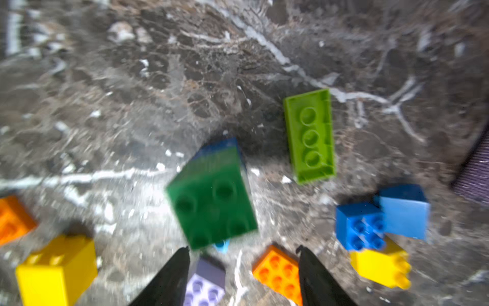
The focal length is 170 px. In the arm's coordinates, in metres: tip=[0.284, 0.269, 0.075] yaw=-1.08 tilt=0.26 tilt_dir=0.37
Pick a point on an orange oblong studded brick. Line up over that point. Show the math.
Orange oblong studded brick: at (275, 269)
Where the gripper would land: (240, 201)
Error right in the picture: about 0.034 m
Error up in the picture: about -0.060 m
Picture right, in the arm's axes = (cos(yaw), sin(yaw)) = (cos(-1.08), sin(-1.08)) = (0.471, -0.882)
Picture up, in the arm's axes = (-sin(yaw), cos(yaw)) = (0.882, 0.471)
Move = error right * picture right + error up * picture up = 0.034 * (0.471, -0.882) + (-0.060) * (0.882, 0.471) = (-0.037, -0.058) m
New position = tip + move = (0.284, 0.269) + (-0.037, -0.058) = (0.247, 0.211) m
Distance to move = sqrt((-0.037)^2 + (-0.058)^2) = 0.069 m
Lined up already (within 0.02 m)? 0.069 >= 0.02, so no
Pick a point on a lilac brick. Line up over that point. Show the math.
Lilac brick: at (204, 293)
Where the gripper would land: (240, 201)
Error right in the picture: about -0.032 m
Error up in the picture: about -0.074 m
Picture right, in the arm's axes = (cos(yaw), sin(yaw)) = (cos(-1.08), sin(-1.08)) = (0.471, -0.882)
Picture up, in the arm's axes = (-sin(yaw), cos(yaw)) = (0.882, 0.471)
Move = error right * picture right + error up * picture up = -0.032 * (0.471, -0.882) + (-0.074) * (0.882, 0.471) = (-0.080, -0.007) m
New position = tip + move = (0.284, 0.269) + (-0.080, -0.007) = (0.204, 0.262) m
Distance to move = sqrt((-0.080)^2 + (-0.007)^2) = 0.080 m
Lined up already (within 0.02 m)? 0.080 >= 0.02, so no
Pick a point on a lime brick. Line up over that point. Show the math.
Lime brick: at (308, 107)
Where the gripper would land: (240, 201)
Error right in the picture: about 0.050 m
Error up in the picture: about 0.077 m
Picture right, in the arm's axes = (cos(yaw), sin(yaw)) = (cos(-1.08), sin(-1.08)) = (0.471, -0.882)
Picture up, in the arm's axes = (-sin(yaw), cos(yaw)) = (0.882, 0.471)
Move = error right * picture right + error up * picture up = 0.050 * (0.471, -0.882) + 0.077 * (0.882, 0.471) = (0.091, -0.008) m
New position = tip + move = (0.284, 0.269) + (0.091, -0.008) = (0.375, 0.261) m
Distance to move = sqrt(0.091^2 + (-0.008)^2) = 0.091 m
Lined up already (within 0.02 m)? 0.091 >= 0.02, so no
